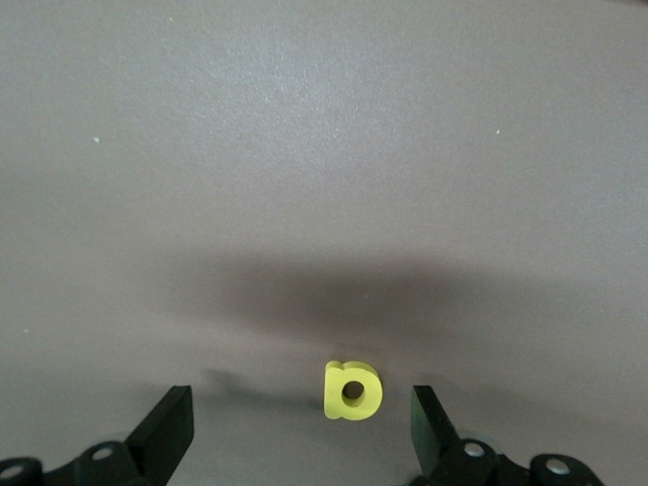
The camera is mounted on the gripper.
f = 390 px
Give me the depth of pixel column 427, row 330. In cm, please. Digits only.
16.9
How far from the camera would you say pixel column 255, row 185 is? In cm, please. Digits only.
16.3
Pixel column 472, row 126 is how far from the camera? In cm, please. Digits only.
15.8
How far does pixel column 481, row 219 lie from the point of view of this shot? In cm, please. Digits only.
16.2
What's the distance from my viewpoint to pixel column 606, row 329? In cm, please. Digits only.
16.7
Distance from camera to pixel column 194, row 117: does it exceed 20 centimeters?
no
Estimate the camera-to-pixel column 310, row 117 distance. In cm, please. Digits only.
15.9
